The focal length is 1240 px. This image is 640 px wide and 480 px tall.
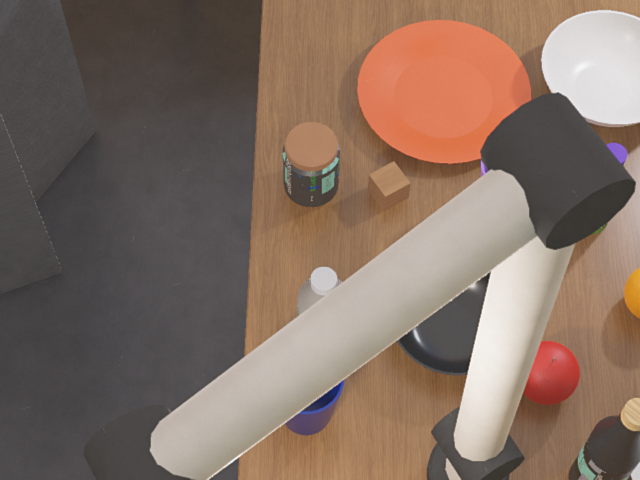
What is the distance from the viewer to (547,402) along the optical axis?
148.1 cm

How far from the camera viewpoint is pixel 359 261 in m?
1.608

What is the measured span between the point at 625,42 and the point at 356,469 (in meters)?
0.724

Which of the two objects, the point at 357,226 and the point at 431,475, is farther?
the point at 357,226

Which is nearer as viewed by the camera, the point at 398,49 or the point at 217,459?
the point at 217,459

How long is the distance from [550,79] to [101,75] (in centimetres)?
133.9

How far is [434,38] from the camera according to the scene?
5.780 feet

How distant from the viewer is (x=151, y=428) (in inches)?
35.90

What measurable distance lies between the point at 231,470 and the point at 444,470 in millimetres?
968

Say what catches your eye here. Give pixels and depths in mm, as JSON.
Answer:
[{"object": "bowl", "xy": [597, 66], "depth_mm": 1751}, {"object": "plate", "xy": [440, 89], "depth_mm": 1731}]

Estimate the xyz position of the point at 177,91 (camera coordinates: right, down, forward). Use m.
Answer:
(-0.315, -0.329, 2.748)

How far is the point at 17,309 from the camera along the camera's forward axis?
8.188ft

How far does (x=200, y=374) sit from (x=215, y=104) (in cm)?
63.7

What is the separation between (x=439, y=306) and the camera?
0.856 m

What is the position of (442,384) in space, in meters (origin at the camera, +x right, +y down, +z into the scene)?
(0.151, 0.178, 1.528)

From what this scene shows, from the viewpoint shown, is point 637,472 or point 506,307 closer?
point 506,307

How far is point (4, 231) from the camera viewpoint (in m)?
2.321

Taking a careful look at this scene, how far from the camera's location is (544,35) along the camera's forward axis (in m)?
1.781
